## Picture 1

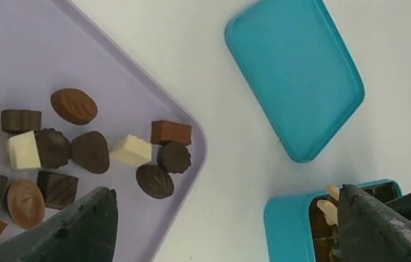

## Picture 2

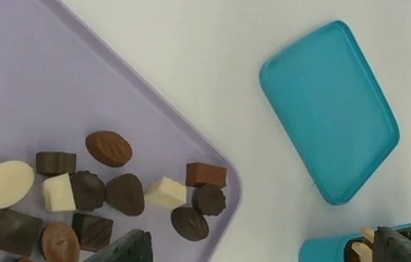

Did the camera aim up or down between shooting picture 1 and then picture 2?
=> Up
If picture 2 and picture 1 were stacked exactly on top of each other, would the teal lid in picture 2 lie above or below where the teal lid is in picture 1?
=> Below
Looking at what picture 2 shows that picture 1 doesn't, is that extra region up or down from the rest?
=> Up
